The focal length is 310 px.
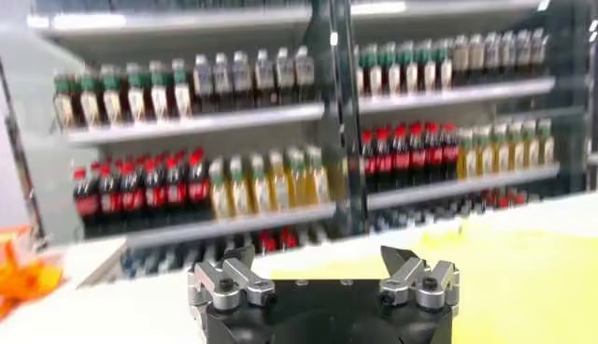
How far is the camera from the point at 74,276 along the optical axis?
17.58 inches

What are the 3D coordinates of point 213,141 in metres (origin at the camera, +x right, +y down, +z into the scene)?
(-0.296, -0.121, 1.064)

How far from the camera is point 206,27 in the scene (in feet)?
2.97

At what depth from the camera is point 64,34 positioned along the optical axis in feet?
2.65

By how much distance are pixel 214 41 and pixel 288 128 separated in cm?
37.2

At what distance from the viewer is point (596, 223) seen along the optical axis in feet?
1.52

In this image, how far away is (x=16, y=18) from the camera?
872 mm

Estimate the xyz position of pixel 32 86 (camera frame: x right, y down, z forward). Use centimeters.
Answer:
(-78.1, -26.4, 89.3)

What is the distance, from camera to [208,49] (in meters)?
1.03

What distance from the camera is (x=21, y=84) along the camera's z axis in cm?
85.0

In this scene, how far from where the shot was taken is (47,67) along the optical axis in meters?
0.97

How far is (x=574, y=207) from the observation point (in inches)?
20.53

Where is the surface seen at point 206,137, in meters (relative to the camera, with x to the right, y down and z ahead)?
(-0.319, -0.133, 1.054)

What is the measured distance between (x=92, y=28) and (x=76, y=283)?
2.286 feet

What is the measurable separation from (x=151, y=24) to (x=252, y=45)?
330 mm

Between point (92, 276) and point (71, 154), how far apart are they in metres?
0.74
